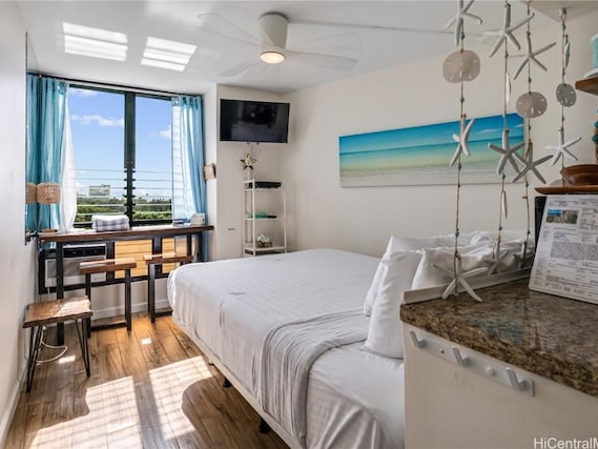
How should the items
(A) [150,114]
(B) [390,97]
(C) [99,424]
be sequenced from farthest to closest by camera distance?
1. (A) [150,114]
2. (B) [390,97]
3. (C) [99,424]

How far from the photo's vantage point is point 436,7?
2.42 meters

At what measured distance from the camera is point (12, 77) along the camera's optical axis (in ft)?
6.98

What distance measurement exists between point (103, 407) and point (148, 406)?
0.29 metres

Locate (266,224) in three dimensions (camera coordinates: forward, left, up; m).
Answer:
(4.63, 0.43, 0.00)

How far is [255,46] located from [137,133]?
2188 mm

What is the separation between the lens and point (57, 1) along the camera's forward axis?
2256 millimetres

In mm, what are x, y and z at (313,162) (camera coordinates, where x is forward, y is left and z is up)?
(4328, -172, 747)

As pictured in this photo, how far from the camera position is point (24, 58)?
2.56 m

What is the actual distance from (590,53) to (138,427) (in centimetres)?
366

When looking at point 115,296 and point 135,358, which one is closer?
point 135,358

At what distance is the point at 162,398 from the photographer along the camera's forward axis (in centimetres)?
232

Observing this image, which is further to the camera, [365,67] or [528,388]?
[365,67]

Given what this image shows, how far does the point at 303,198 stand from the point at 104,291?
8.35 ft

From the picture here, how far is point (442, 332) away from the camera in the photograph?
2.30 feet

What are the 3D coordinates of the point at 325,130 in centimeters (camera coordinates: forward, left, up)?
(418, -30, 109)

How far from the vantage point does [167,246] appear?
430cm

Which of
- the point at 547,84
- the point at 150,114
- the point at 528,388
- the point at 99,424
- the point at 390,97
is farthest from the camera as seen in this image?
the point at 150,114

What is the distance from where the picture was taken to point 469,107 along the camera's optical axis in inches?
121

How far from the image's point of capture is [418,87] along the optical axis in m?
3.39

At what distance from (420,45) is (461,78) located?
8.22 ft

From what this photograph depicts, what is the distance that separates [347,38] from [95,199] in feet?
10.4

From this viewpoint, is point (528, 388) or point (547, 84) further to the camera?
point (547, 84)
